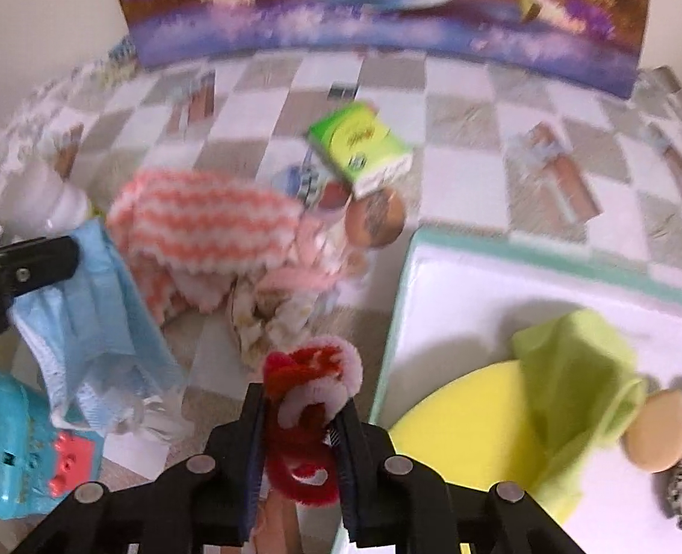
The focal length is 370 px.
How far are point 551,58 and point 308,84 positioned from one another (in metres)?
0.253

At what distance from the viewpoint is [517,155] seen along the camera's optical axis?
251 millimetres

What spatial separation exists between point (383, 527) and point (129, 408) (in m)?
0.125

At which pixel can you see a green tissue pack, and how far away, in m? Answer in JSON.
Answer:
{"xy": [360, 144], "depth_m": 0.238}

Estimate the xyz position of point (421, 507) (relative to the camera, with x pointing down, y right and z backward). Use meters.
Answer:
(0.046, 0.018, -0.063)

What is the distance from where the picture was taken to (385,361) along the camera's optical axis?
0.558 feet

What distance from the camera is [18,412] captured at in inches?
4.72

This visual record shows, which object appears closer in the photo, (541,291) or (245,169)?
(541,291)

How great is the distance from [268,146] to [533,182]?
206 millimetres

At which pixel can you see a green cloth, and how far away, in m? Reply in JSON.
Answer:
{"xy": [576, 373], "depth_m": 0.137}

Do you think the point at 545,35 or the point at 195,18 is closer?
the point at 545,35

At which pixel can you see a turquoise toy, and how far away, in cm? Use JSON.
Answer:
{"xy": [11, 445], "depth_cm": 11.1}

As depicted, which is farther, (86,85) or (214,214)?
(86,85)

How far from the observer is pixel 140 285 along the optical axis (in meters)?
0.209

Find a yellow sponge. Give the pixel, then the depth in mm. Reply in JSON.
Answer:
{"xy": [462, 421], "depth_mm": 150}

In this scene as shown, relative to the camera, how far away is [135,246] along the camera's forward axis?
192 mm

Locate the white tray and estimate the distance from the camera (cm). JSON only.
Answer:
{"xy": [456, 307], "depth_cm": 20.5}

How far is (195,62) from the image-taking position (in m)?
0.367

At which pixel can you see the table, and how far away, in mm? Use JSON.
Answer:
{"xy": [463, 174], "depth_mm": 247}

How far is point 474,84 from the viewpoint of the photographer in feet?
0.956

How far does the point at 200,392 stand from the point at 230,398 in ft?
0.066

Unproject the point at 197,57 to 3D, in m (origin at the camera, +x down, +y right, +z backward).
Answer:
(-0.269, -0.163, -0.366)

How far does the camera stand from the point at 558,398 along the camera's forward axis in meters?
0.141
